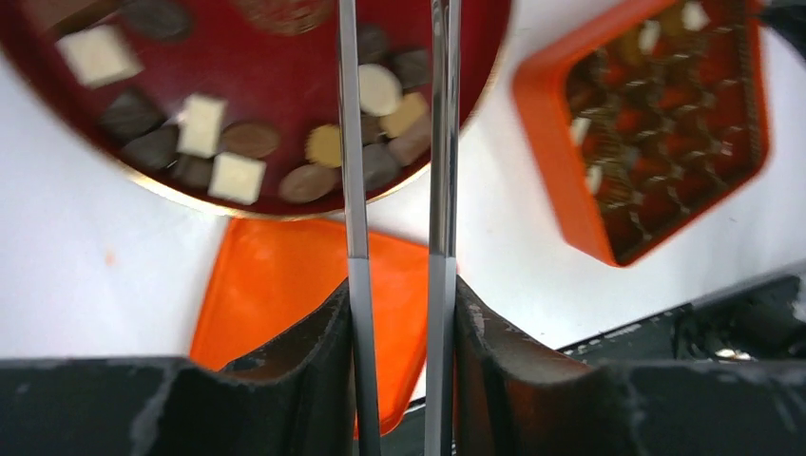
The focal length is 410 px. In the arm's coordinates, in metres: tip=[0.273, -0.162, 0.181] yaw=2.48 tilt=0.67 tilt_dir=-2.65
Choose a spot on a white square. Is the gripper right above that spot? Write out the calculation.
White square: at (239, 171)
Spot straight below the gripper: (339, 201)
Gap right in the image ≈ -0.063 m
Gap up in the image ≈ 0.023 m
Image right, in the arm's axes = (cos(yaw), sin(yaw)) = (cos(2.48), sin(2.48)) = (-0.789, 0.614)
Image up, in the arm's axes = (-sin(yaw), cos(yaw)) = (-0.614, -0.789)
Move = gap right · image right + gap up · image up = -0.063 · (-0.789, 0.614) + 0.023 · (-0.614, -0.789) = (0.036, -0.057) m
New position = tip + move = (0.273, -0.162) + (0.036, -0.057) = (0.309, -0.219) m
Distance to move = √(0.036² + (-0.057)²) = 0.067 m
Lined up (within 0.02 m)? 0.067 ≥ 0.02, so no
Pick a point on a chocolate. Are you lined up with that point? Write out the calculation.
Chocolate: at (158, 18)
Spot straight below the gripper: (339, 201)
Gap right in the image ≈ -0.096 m
Gap up in the image ≈ 0.110 m
Image right, in the arm's axes = (cos(yaw), sin(yaw)) = (cos(2.48), sin(2.48)) = (-0.789, 0.614)
Image up, in the arm's axes = (-sin(yaw), cos(yaw)) = (-0.614, -0.789)
Move = gap right · image right + gap up · image up = -0.096 · (-0.789, 0.614) + 0.110 · (-0.614, -0.789) = (0.008, -0.146) m
New position = tip + move = (0.273, -0.162) + (0.008, -0.146) = (0.281, -0.308) m
Distance to move = √(0.008² + (-0.146)²) = 0.146 m
Lined up (within 0.02 m)? 0.146 ≥ 0.02, so no
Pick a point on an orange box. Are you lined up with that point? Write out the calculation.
Orange box: at (614, 233)
Spot straight below the gripper: (339, 201)
Gap right in the image ≈ 0.233 m
Gap up in the image ≈ -0.043 m
Image right, in the arm's axes = (cos(yaw), sin(yaw)) = (cos(2.48), sin(2.48)) = (-0.789, 0.614)
Image up, in the arm's axes = (-sin(yaw), cos(yaw)) = (-0.614, -0.789)
Move = gap right · image right + gap up · image up = 0.233 · (-0.789, 0.614) + (-0.043) · (-0.614, -0.789) = (-0.157, 0.177) m
New position = tip + move = (0.273, -0.162) + (-0.157, 0.177) = (0.116, 0.015) m
Distance to move = √((-0.157)² + 0.177²) = 0.237 m
Lined up (within 0.02 m)? 0.237 ≥ 0.02, so no
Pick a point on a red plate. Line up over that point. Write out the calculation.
Red plate: at (267, 70)
Spot straight below the gripper: (339, 201)
Gap right in the image ≈ -0.039 m
Gap up in the image ≈ 0.085 m
Image right, in the arm's axes = (cos(yaw), sin(yaw)) = (cos(2.48), sin(2.48)) = (-0.789, 0.614)
Image up, in the arm's axes = (-sin(yaw), cos(yaw)) = (-0.614, -0.789)
Move = gap right · image right + gap up · image up = -0.039 · (-0.789, 0.614) + 0.085 · (-0.614, -0.789) = (-0.021, -0.091) m
New position = tip + move = (0.273, -0.162) + (-0.021, -0.091) = (0.252, -0.253) m
Distance to move = √((-0.021)² + (-0.091)²) = 0.093 m
Lined up already (within 0.02 m)? 0.093 ≥ 0.02, so no
